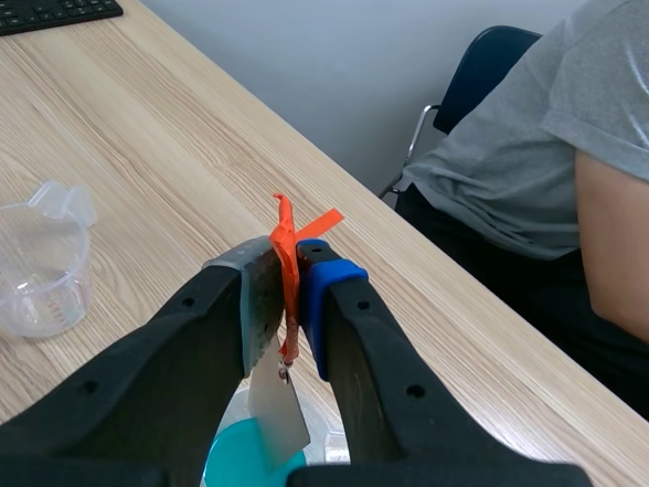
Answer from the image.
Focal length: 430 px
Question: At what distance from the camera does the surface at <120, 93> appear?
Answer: 580 mm.

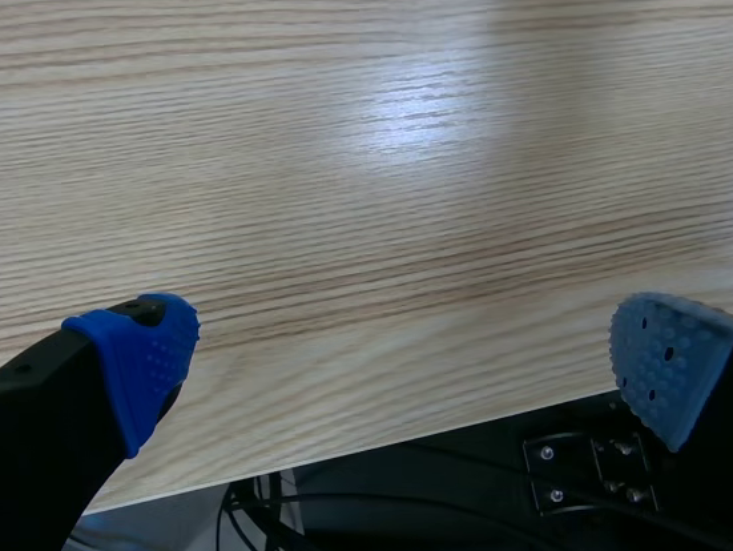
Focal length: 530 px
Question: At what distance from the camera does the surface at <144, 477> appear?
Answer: 141 mm.

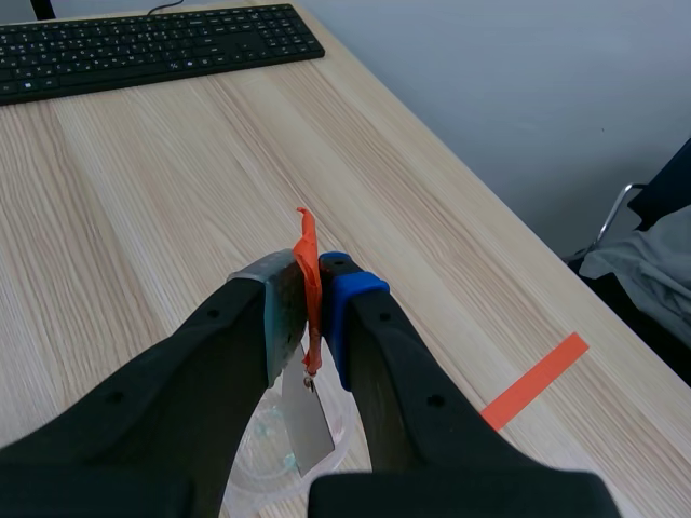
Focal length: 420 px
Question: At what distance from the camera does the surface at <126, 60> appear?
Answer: 491 mm.

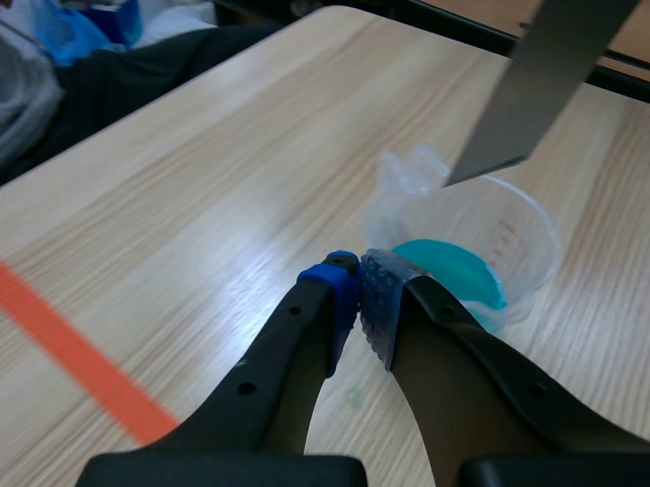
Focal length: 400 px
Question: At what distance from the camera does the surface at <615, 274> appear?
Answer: 293 mm.

